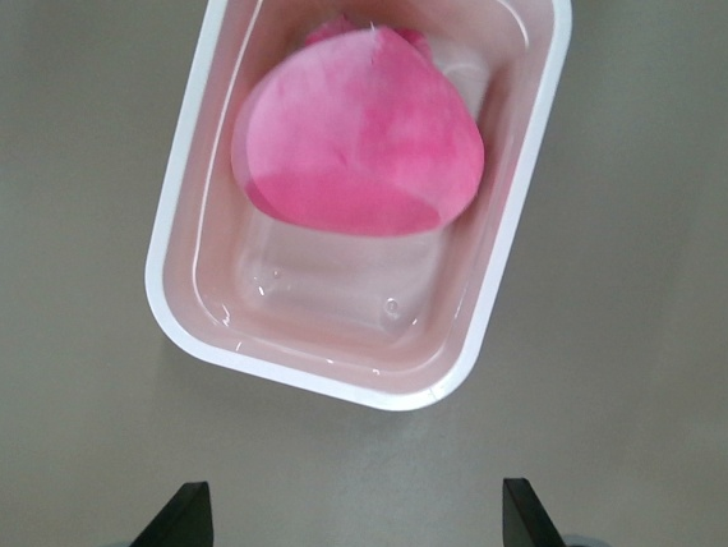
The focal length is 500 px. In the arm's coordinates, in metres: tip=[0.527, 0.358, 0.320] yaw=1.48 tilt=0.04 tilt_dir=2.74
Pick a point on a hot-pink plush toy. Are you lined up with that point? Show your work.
Hot-pink plush toy: at (356, 139)
Spot straight below the gripper: (370, 360)
Offset right in the picture: about -0.005 m
Offset up in the picture: about 0.158 m
Picture right, in the arm's axes = (cos(yaw), sin(yaw)) = (cos(1.48), sin(1.48)) = (0.091, 0.996)
Picture up, in the arm's axes = (-sin(yaw), cos(yaw)) = (-0.996, 0.091)
Move = offset right * picture right + offset up * picture up = -0.005 * (0.091, 0.996) + 0.158 * (-0.996, 0.091) = (-0.158, 0.009) m
New position = tip + move = (0.527, 0.358) + (-0.158, 0.009) = (0.369, 0.367) m
Length of the move = sqrt((-0.158)^2 + 0.009^2) = 0.158 m
Lined up (within 0.02 m)? 0.158 >= 0.02, so no
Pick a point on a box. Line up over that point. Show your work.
Box: at (365, 320)
Spot straight below the gripper: (370, 360)
Offset right in the picture: about -0.005 m
Offset up in the picture: about 0.027 m
Picture right, in the arm's axes = (cos(yaw), sin(yaw)) = (cos(1.48), sin(1.48)) = (0.091, 0.996)
Picture up, in the arm's axes = (-sin(yaw), cos(yaw)) = (-0.996, 0.091)
Move = offset right * picture right + offset up * picture up = -0.005 * (0.091, 0.996) + 0.027 * (-0.996, 0.091) = (-0.027, -0.003) m
New position = tip + move = (0.527, 0.358) + (-0.027, -0.003) = (0.500, 0.355) m
Length of the move = sqrt((-0.027)^2 + (-0.003)^2) = 0.027 m
Already lined up (within 0.02 m)? 0.027 >= 0.02, so no
